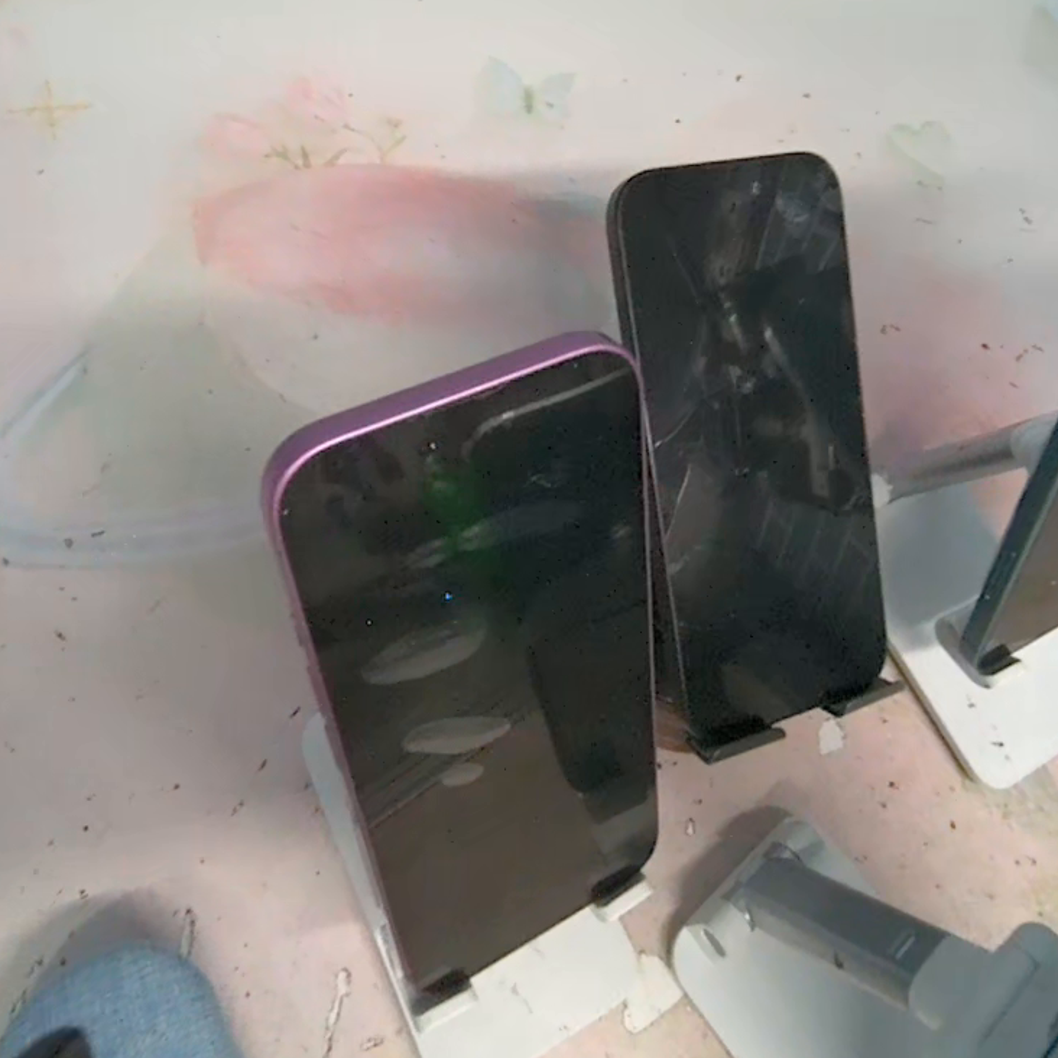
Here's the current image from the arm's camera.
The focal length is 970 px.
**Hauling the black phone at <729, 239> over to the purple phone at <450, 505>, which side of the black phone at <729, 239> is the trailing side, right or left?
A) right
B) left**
A

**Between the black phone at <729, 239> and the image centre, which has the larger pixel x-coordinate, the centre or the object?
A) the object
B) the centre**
A

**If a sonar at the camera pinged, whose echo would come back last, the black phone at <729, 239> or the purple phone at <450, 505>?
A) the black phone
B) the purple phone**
A

